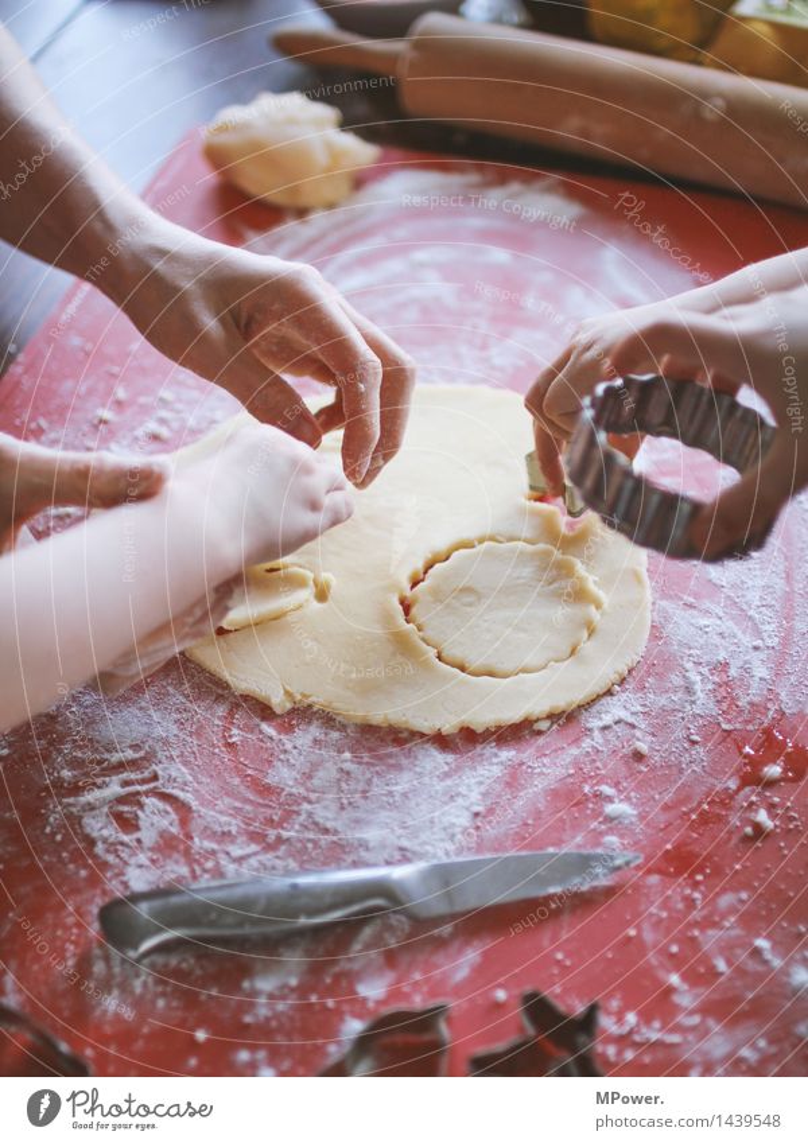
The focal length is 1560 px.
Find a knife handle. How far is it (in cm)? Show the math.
Pixel: (244, 908)
Edge pixels: (101, 926), (400, 889)
Apparent span = sqrt((400 - 101)^2 + (926 - 889)^2) = 301 px
Real span: about 11.1 cm
Depth = focal length * real span / apparent span = 1560 * 11.1 / 301 = 57.5 cm
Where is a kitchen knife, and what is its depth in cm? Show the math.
Pixel: (346, 899)
Edge pixels: (104, 928), (637, 859)
Apparent span = sqrt((637 - 104)^2 + (928 - 859)^2) = 537 px
Real span: about 19.8 cm
Depth = focal length * real span / apparent span = 1560 * 19.8 / 537 = 57.5 cm
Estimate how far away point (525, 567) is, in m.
0.664
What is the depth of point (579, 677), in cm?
63.8
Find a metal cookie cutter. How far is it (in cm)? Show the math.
Pixel: (660, 419)
Edge pixels: (574, 483), (762, 419)
Apparent span = sqrt((762 - 574)^2 + (483 - 419)^2) = 199 px
Real span: about 8.2 cm
Depth = focal length * real span / apparent span = 1560 * 8.2 / 199 = 64.3 cm
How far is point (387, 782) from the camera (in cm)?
61.7
